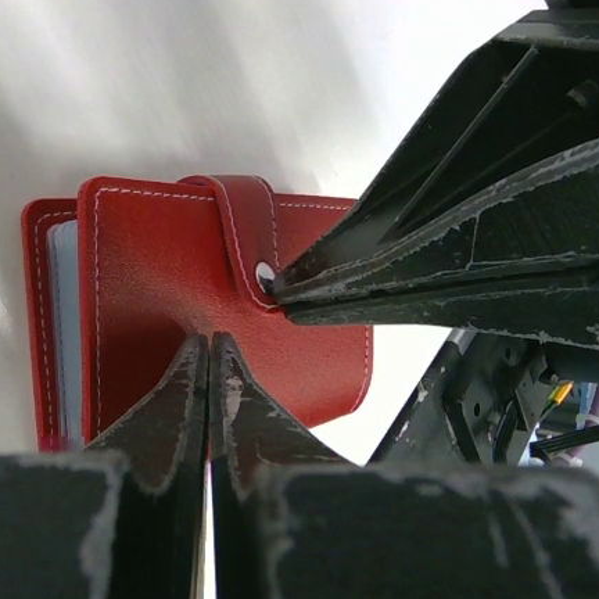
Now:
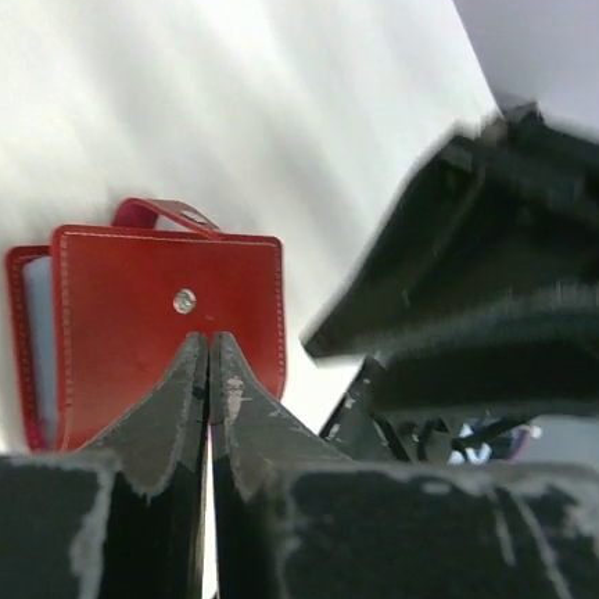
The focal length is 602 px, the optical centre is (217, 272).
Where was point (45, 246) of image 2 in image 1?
[74, 202]
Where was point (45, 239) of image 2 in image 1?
[74, 193]
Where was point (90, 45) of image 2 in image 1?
out of view
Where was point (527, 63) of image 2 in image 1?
out of view
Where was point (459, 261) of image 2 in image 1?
moved
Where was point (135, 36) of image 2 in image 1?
out of view
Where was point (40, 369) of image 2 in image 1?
[67, 362]
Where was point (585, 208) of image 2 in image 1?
moved
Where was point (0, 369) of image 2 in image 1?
[17, 359]
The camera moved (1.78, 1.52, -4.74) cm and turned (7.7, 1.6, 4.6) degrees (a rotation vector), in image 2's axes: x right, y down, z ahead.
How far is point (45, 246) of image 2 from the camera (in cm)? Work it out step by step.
Same point in image 1: (74, 202)
Lens distortion: small
Without the rotation = (74, 202) rotated by (-7.7, -1.6, -4.6) degrees = (55, 295)
Parallax in y = 295 − 246 = 49 px
Pixels from centre = 295 − 272 = 23 px
Depth = (focal length × move down − pixels from centre × move ahead) ÷ parallax = (602 × 1.52 − 23 × (-4.74)) ÷ 49 = (915.04 − (-109.02)) ÷ 49 = 1024.06 ÷ 49 = 20.9 cm
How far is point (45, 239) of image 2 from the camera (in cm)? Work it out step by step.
Same point in image 1: (74, 193)
Lens distortion: small
Without the rotation = (74, 193) rotated by (-7.7, -1.6, -4.6) degrees = (55, 286)
Parallax in y = 286 − 239 = 47 px
Pixels from centre = 286 − 272 = 14 px
Depth = (focal length × move down − pixels from centre × move ahead) ÷ parallax = (602 × 1.52 − 14 × (-4.74)) ÷ 47 = (915.04 − (-66.36)) ÷ 47 = 981.4 ÷ 47 = 20.9 cm
